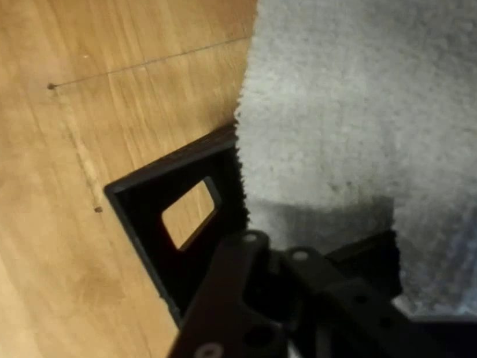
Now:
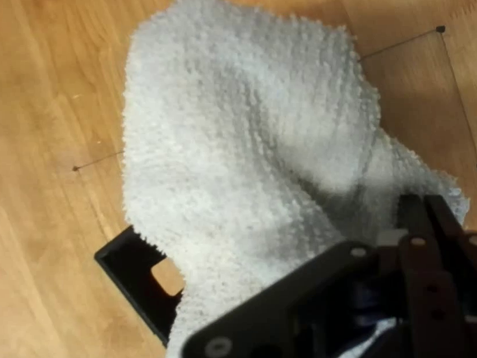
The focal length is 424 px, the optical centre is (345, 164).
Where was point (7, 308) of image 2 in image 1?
out of view
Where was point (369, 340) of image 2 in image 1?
moved
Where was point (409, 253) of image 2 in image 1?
on the gripper
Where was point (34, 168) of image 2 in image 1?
out of view
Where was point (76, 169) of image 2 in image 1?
[51, 87]
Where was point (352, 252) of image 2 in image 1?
on the gripper
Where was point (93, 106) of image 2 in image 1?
[80, 9]
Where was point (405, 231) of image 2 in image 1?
on the gripper
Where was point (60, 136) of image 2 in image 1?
[33, 43]
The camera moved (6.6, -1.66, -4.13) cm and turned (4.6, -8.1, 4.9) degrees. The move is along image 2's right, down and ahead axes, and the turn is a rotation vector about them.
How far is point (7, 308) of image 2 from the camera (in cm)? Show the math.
Same point in image 1: out of view, so can't triangulate
Depth by eye ≈ 37.2 cm
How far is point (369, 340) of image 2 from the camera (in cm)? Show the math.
Same point in image 1: it moved, so can't triangulate
Depth by eye ≈ 12.4 cm
